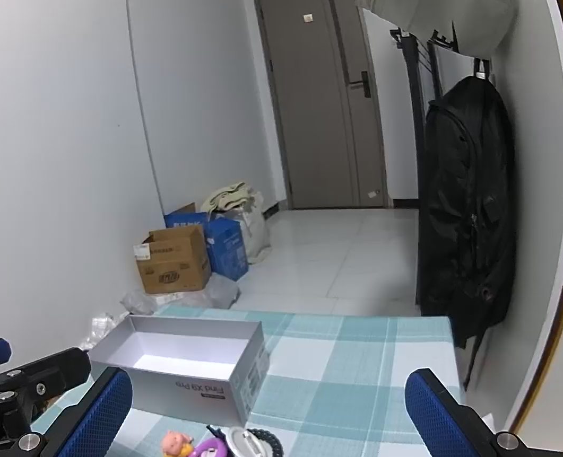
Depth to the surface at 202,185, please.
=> around 179.0 centimetres
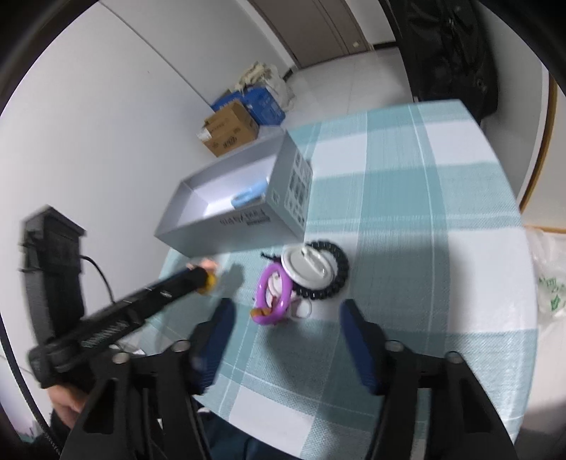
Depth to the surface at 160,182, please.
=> around 90.6 centimetres
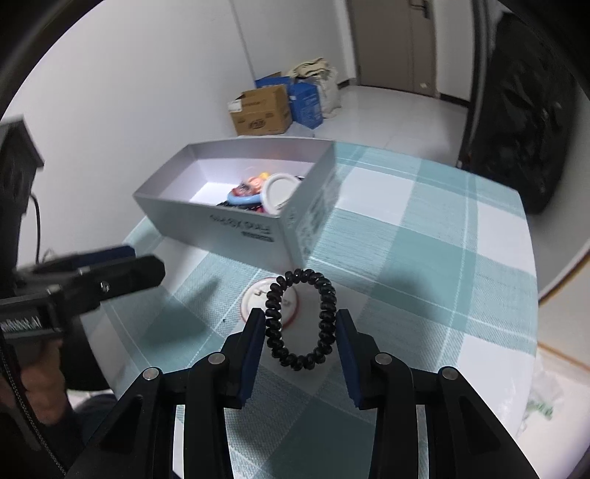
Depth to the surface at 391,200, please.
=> around 19.7 centimetres
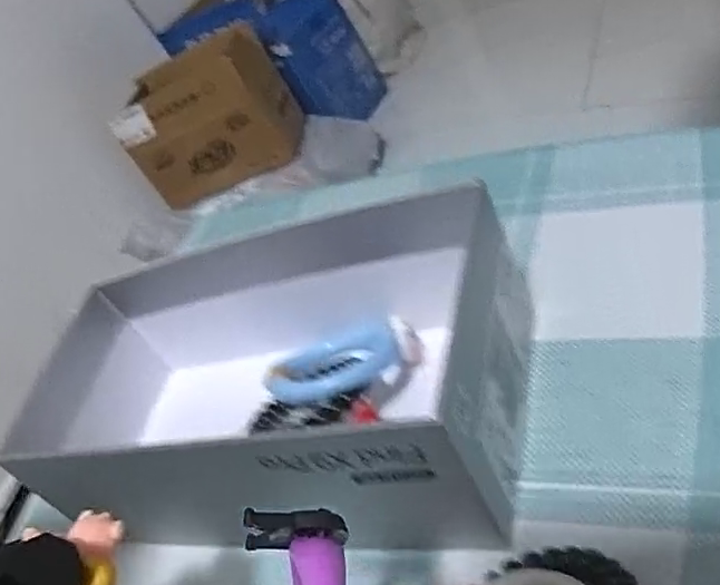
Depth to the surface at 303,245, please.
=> around 25.1 centimetres
